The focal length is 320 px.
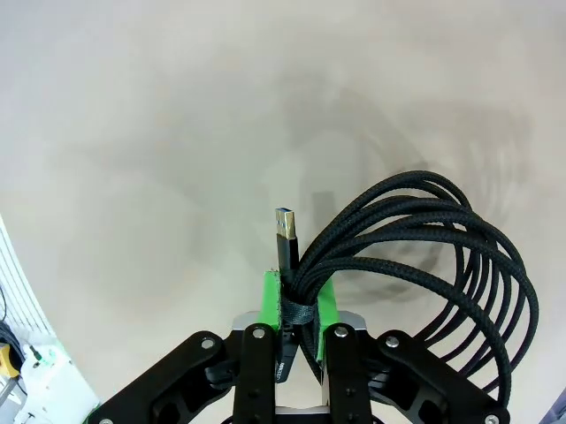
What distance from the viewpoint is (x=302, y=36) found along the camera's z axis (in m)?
0.148

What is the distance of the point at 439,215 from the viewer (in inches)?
4.62

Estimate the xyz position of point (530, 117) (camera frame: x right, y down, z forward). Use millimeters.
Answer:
(148, -61, 148)

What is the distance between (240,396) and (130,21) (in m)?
0.194

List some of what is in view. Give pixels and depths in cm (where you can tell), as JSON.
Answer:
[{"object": "metal USB plug", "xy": [285, 231], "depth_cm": 13.8}, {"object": "coiled black cable", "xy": [424, 256]}]

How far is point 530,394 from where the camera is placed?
0.243 meters

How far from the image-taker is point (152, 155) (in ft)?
0.592

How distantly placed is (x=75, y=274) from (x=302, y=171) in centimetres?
20.0

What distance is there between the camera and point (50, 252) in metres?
0.219

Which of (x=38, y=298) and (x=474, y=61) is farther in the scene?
(x=38, y=298)

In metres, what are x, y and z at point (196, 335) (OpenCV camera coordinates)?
(-0.029, 0.039, 0.102)

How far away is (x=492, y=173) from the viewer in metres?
0.164

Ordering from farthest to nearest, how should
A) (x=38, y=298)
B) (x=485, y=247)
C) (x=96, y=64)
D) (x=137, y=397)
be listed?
(x=38, y=298) → (x=96, y=64) → (x=485, y=247) → (x=137, y=397)

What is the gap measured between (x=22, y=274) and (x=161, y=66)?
0.518 m

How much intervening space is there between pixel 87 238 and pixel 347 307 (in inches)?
7.62

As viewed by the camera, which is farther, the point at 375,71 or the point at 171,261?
the point at 171,261

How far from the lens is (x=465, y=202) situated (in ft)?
0.487

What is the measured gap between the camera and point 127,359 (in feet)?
0.845
